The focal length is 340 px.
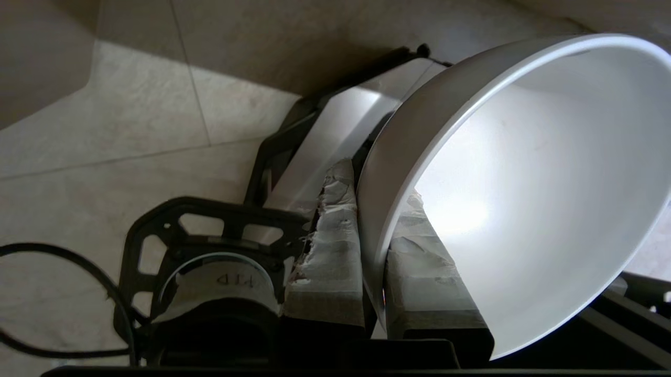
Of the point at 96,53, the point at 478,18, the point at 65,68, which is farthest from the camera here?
the point at 478,18

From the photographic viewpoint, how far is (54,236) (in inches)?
30.81

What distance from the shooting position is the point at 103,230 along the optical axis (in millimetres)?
802

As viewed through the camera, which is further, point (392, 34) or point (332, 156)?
point (392, 34)

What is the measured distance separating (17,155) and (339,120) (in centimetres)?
66.9

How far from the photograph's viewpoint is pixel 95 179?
74.2cm

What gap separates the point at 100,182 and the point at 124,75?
248 mm

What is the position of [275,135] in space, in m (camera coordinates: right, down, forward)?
(-0.101, -0.096, 0.568)

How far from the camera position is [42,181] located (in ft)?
2.363

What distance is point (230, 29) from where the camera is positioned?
0.668 m

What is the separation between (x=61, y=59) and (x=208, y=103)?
26.2 centimetres

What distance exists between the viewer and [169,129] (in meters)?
0.728

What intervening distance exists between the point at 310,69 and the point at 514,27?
19.73 inches

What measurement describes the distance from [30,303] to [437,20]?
1.199 m

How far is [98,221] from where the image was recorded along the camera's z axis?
0.788m

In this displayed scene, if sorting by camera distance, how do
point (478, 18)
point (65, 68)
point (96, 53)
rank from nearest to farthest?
point (65, 68) < point (96, 53) < point (478, 18)

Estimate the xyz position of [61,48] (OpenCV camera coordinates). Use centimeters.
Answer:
(-39.4, -20.7, 48.4)

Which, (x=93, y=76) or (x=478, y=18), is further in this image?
(x=478, y=18)

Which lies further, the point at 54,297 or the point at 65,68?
the point at 54,297

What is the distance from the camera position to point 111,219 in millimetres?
792

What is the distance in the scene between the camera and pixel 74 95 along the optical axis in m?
0.658

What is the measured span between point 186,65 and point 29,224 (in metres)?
0.516

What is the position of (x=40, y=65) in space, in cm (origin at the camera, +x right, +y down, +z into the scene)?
(-38.7, -16.7, 44.2)
